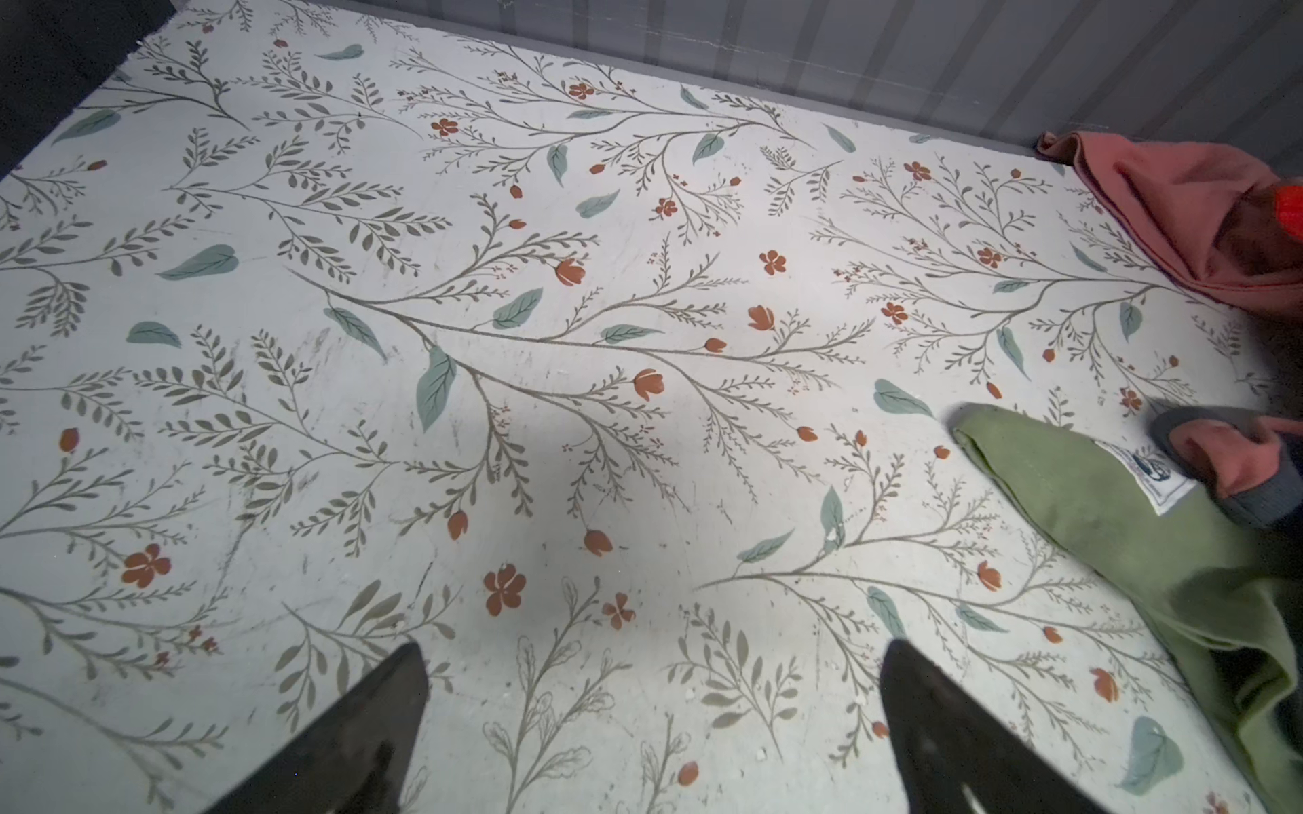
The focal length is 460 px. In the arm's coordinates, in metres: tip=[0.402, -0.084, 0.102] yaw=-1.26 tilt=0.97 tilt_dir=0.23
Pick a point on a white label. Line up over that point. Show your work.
White label: pixel (1151, 467)
Going straight down, the gripper lands at: (620, 672)
Gap right in the picture ≈ 0.255 m
Gap up in the picture ≈ 0.079 m
Picture right, in the arm's axes = (cos(yaw), sin(yaw)) = (cos(-1.26), sin(-1.26)) = (0.306, -0.952)
Picture up, in the arm's axes = (-sin(yaw), cos(yaw)) = (0.952, 0.306)
Move = gap right × picture right + gap up × picture up = 0.255 × (0.306, -0.952) + 0.079 × (0.952, 0.306) = (0.153, -0.219) m
Target = tip + move = (0.402, -0.084) + (0.153, -0.219) = (0.555, -0.303) m
Length of the move = √(0.153² + (-0.219)²) = 0.267 m
Already lined up (within 0.02 m)? 0.267 ≥ 0.02, so no
